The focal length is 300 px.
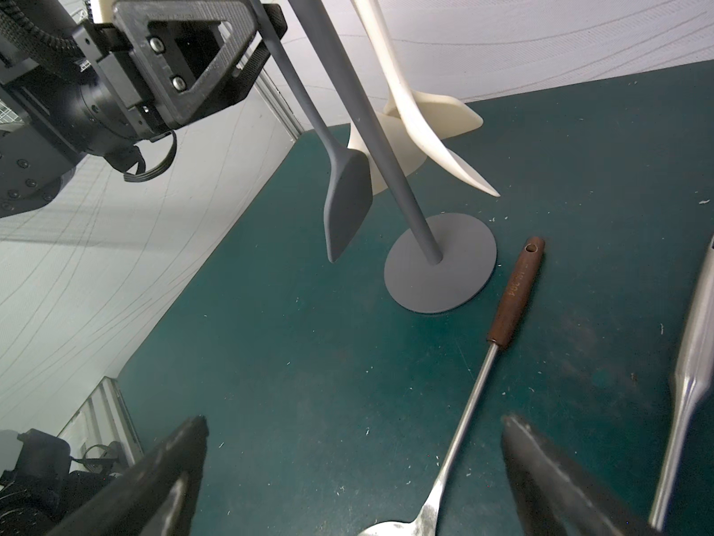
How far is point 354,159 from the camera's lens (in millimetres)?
258

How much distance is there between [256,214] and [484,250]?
0.547m

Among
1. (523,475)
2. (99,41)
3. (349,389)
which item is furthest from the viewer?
(349,389)

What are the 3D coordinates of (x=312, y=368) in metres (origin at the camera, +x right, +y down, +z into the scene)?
(-0.056, 0.118, 0.381)

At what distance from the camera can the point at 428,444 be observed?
27.5 cm

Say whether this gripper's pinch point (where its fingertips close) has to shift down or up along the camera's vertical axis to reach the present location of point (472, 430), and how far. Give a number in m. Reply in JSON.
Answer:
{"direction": "down", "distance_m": 0.082}

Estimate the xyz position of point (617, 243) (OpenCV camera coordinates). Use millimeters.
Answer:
(249, -22, 294)

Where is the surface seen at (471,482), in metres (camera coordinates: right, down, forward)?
(0.091, 0.160, 0.246)

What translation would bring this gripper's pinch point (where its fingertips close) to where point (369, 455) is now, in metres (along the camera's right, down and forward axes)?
(0.014, 0.119, 0.197)

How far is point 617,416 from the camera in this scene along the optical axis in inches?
8.96

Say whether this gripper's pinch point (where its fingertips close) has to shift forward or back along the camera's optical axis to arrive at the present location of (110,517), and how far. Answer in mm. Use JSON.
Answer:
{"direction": "back", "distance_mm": 37}

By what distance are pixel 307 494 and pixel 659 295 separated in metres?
0.356

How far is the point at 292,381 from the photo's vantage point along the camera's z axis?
38.6 cm

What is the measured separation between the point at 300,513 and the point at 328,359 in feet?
0.471

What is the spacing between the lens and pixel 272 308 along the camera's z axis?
0.486 meters

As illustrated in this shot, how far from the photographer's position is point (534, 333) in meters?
0.285

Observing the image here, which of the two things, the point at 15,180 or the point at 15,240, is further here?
the point at 15,240

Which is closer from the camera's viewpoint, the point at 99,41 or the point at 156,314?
the point at 99,41

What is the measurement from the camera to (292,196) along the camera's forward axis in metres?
0.680

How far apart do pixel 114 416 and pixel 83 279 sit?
0.261m

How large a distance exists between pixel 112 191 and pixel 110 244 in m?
0.101

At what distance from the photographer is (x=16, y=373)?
1.784ft

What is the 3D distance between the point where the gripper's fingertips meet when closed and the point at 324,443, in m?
0.259

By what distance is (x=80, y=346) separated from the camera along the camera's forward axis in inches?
23.65

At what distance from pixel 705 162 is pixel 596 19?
23.0cm

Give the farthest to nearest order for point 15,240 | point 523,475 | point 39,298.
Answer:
point 39,298, point 15,240, point 523,475

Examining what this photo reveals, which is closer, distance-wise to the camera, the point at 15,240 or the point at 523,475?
the point at 523,475
